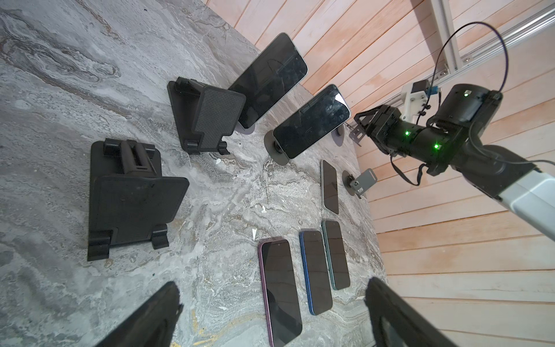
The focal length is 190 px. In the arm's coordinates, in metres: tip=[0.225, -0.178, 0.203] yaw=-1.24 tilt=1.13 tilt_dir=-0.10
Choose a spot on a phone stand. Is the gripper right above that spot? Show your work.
Phone stand: at (136, 198)
Where the gripper would land: (157, 294)
Offset right in the image ~ -0.056 m
Offset up in the image ~ 0.069 m
Image right, in the arm's axes = (cos(yaw), sin(yaw)) = (cos(-1.24), sin(-1.24)) = (0.325, -0.946)
Image up, in the arm's axes = (-sin(yaw), cos(yaw)) = (0.946, 0.325)
Move = offset right * image right + offset up * image up = -0.056 * (0.325, -0.946) + 0.069 * (0.946, 0.325) = (0.047, 0.075) m
Goal = tip + move = (0.225, -0.178) + (0.047, 0.075) = (0.272, -0.103) m
Distance to move = sqrt(0.047**2 + 0.075**2) = 0.089 m
Lined up (within 0.02 m)? 0.089 >= 0.02, so no
